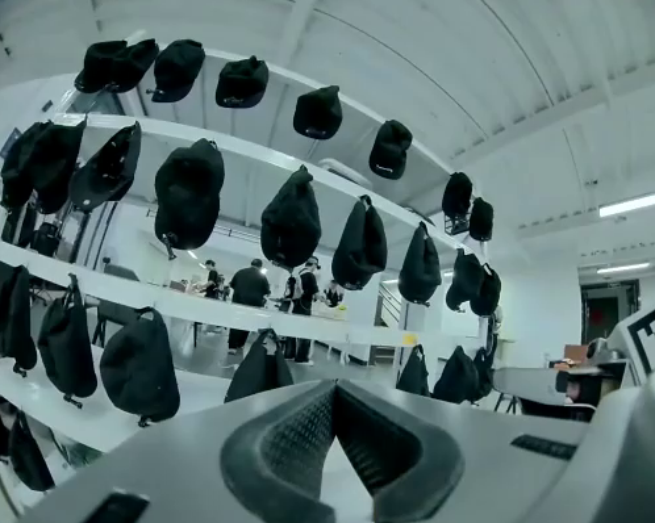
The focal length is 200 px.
Could you estimate how much farther the spot at x=295, y=322 is from the camera than the spot at x=255, y=344?
(A) 10.1cm
(B) 5.0cm
(C) 7.1cm
(D) 3.5cm
(C)
Which is the far one, the spot at x=510, y=212 or the spot at x=487, y=318?
(A) the spot at x=510, y=212
(B) the spot at x=487, y=318
(A)
How much more distant than the spot at x=220, y=116 is the spot at x=458, y=139?
(A) 13.8cm
(B) 44.6cm
(C) 24.8cm
(D) 80.3cm
(D)
From where this photo was taken, how far away is the spot at x=405, y=103?
(A) 281.6cm
(B) 72.6cm
(C) 142.9cm
(C)
Could you tell me how far apart the spot at x=510, y=212 and the spot at x=220, y=116 really are?
(A) 334.6cm
(B) 169.8cm
(A)
